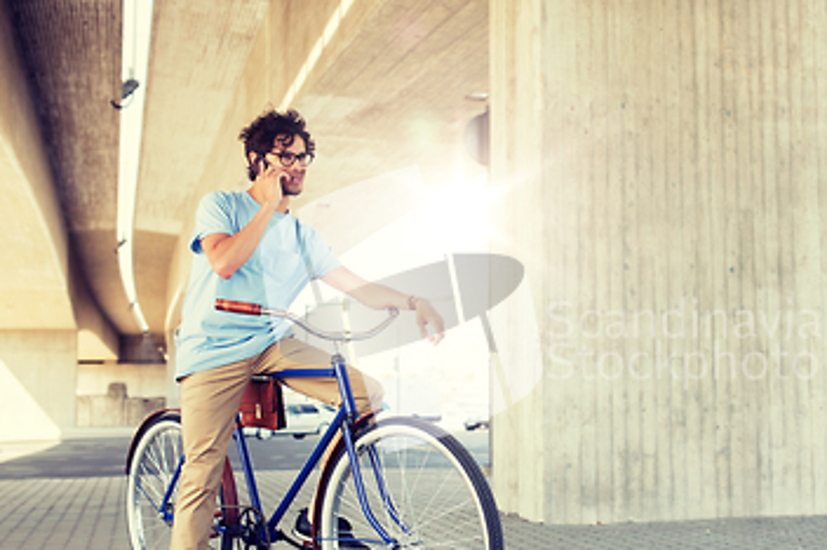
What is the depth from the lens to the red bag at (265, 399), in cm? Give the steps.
Edges: (262, 376), (262, 428)
Actual size across the line of sight ≈ 18.1 cm
Apparent size = 428 - 376 = 52 px
Focal length ≈ 940 px
Depth = focal length · actual size / apparent size = 940 · 18.1 / 52 = 327.2 cm
